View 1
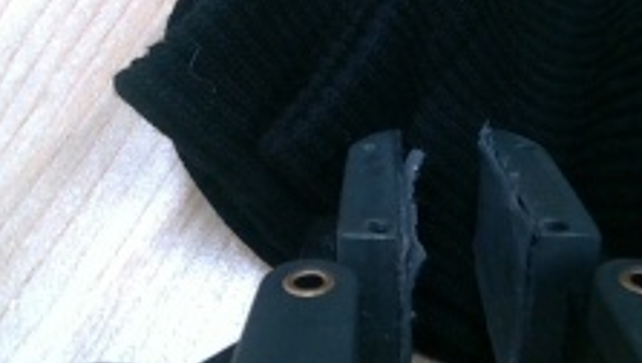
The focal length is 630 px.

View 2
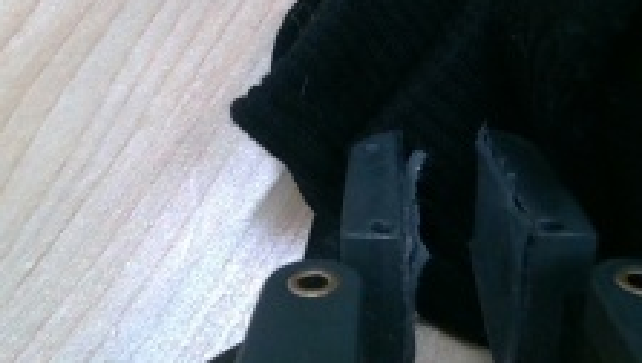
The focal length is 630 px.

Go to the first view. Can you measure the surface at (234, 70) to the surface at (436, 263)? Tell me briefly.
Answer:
I'd say 4 cm.
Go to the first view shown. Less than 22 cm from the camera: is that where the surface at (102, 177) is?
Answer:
Yes
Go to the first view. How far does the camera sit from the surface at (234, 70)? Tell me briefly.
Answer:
It's 9 cm away.
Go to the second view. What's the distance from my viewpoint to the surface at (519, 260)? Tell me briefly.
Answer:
Approximately 7 cm.
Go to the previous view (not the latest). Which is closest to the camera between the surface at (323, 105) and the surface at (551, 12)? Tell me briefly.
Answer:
It's the surface at (323, 105).
